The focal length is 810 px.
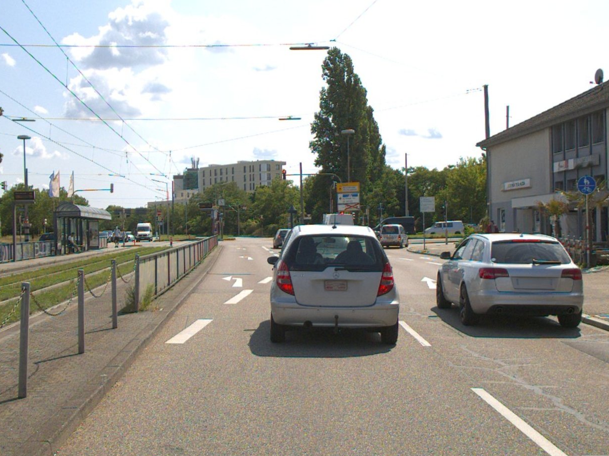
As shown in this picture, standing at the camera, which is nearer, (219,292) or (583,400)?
(583,400)

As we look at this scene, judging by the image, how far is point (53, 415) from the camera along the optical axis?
6059 mm

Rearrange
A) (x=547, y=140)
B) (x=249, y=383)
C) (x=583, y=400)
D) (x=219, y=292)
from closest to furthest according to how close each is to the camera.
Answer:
(x=583, y=400) < (x=249, y=383) < (x=219, y=292) < (x=547, y=140)

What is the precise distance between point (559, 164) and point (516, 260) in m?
32.8

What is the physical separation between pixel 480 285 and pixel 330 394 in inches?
226

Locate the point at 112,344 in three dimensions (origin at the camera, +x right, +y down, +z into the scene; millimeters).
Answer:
(-2340, 1358, 9740)

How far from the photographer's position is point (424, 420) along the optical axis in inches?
260

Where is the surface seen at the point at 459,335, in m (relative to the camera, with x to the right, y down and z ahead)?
(2.27, 1.52, 11.97)

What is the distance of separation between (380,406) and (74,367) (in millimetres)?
3220

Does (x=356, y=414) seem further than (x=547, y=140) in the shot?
No

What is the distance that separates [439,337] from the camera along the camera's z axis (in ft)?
38.7

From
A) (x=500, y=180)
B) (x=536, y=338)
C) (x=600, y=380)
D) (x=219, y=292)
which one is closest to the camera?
(x=600, y=380)

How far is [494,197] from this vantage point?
54.2 metres

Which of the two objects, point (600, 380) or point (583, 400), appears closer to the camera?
point (583, 400)

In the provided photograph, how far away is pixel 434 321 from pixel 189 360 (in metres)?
5.69

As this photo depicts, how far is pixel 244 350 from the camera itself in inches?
402

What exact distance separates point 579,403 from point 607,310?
25.8 feet

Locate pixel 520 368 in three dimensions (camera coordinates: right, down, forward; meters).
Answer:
(2.44, 1.51, 9.22)

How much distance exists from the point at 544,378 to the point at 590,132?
33.8 metres

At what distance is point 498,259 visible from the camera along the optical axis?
490 inches

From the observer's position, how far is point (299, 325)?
10.4m

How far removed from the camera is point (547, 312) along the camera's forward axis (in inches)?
482

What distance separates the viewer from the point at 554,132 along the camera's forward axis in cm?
4432
